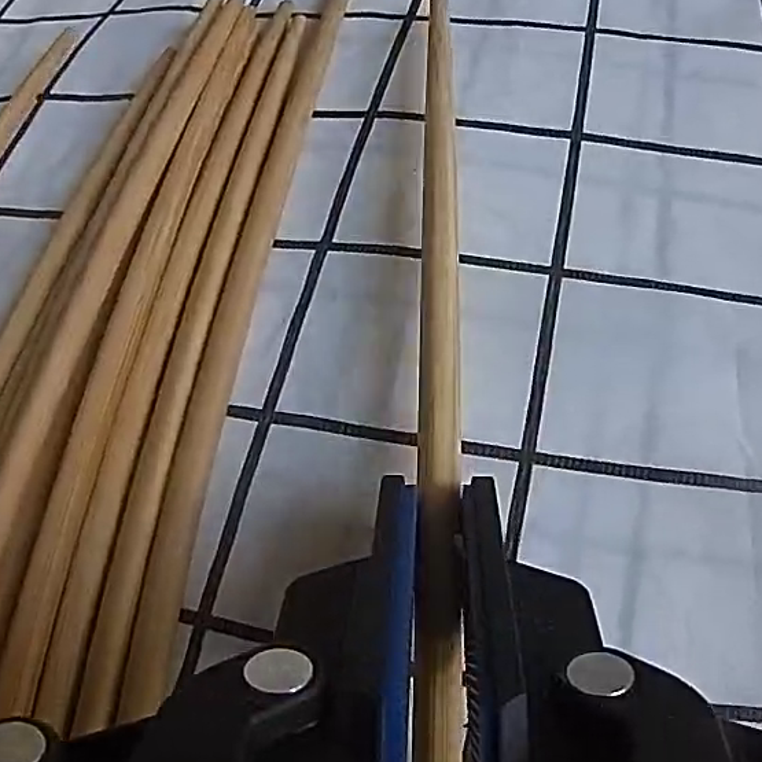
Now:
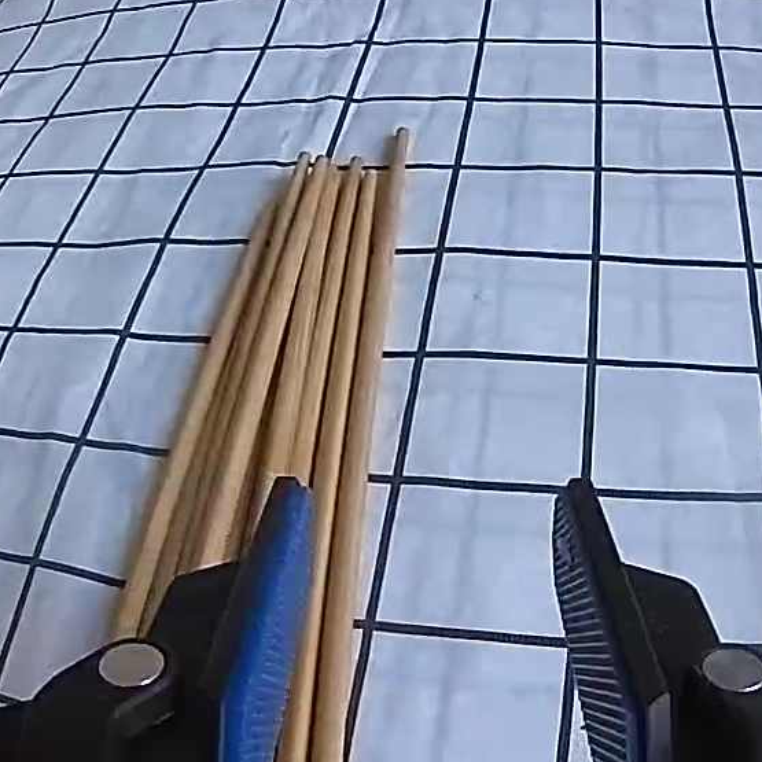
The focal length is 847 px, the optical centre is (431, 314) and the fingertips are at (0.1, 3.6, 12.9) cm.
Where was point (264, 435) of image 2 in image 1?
[98, 339]
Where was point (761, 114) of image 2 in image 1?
out of view
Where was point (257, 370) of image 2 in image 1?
[105, 253]
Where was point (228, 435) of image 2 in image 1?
[53, 336]
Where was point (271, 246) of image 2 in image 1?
[154, 101]
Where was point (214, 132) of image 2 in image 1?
out of view
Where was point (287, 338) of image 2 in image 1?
[150, 215]
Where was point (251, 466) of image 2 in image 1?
[76, 377]
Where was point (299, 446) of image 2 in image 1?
[143, 355]
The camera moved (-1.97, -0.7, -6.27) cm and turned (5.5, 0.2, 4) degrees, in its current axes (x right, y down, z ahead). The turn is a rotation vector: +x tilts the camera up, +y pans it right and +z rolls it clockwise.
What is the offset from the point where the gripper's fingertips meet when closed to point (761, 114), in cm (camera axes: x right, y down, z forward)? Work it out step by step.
In image 1: out of view, so can't triangulate
Estimated depth ≈ 28.0 cm
Right of the camera ≈ 11.8 cm
Down from the camera ≈ -7.1 cm
From the fingertips = (right, down, depth) - fingertips = (11.8, -7.1, 28.0) - (0.1, 3.6, 12.9) = (11.7, -10.7, 15.1) cm
Is that point where the fingertips would close? no
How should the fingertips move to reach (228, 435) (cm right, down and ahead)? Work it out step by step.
In image 1: (53, 336)
Lens distortion: too large to triangulate
Estimated depth ≈ 20.9 cm
Right of the camera = (x - centre x) · depth / focal length = (228 - 431) · 20.9 / 847 = -5.0 cm
Down from the camera = (y - centre y) · depth / focal length = (435 - 314) · 20.9 / 847 = 3.0 cm
From the fingertips = (right, down, depth) - fingertips = (-5.0, 3.0, 20.9) - (0.1, 3.6, 12.9) = (-5.1, -0.6, 8.0) cm
Is that point where the fingertips would close? no
